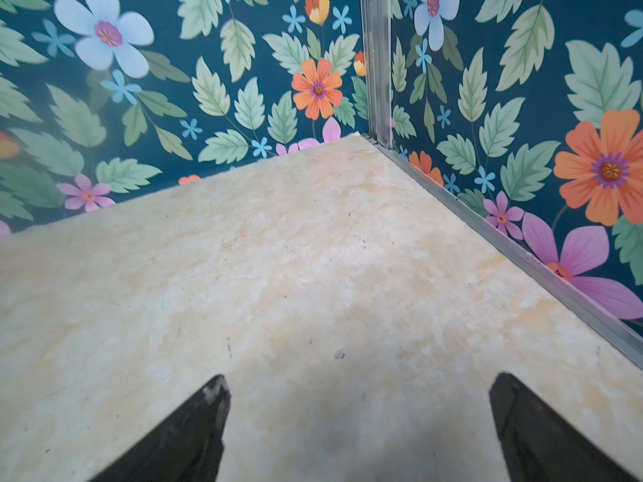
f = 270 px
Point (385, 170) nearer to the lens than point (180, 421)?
No.
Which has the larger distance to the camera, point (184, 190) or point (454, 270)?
Point (184, 190).
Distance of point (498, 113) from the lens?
About 27.6 centimeters.
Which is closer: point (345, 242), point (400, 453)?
Point (400, 453).
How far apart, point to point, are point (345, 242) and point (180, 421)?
About 22.3 centimeters.
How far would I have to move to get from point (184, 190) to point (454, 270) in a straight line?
About 40.8 centimeters.
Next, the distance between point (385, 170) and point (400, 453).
About 33.3 centimeters.
